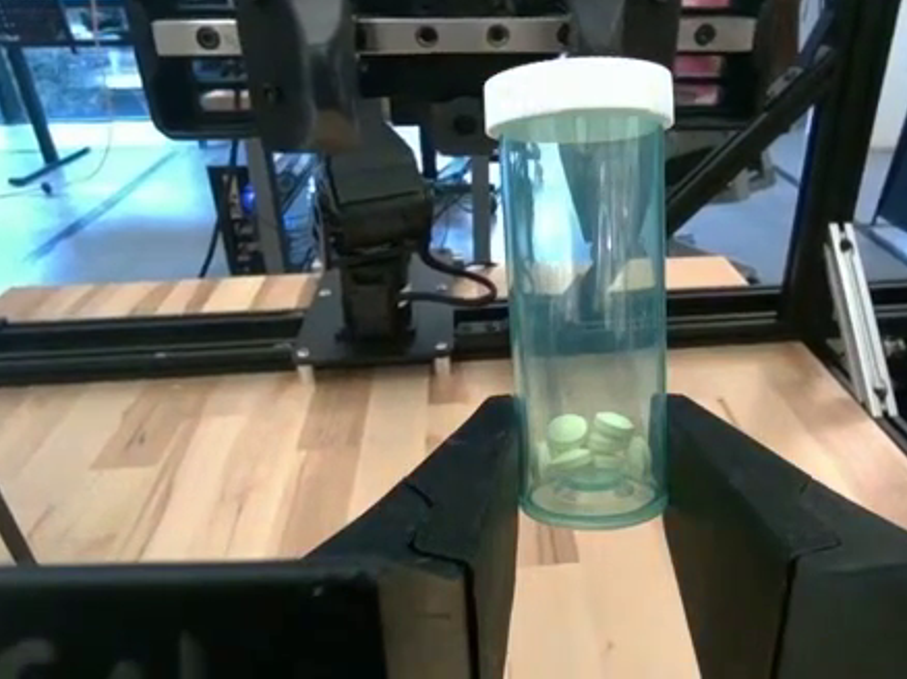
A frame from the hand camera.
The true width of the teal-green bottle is 23 mm.
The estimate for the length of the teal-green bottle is 65 mm.
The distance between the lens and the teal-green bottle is 94 mm.
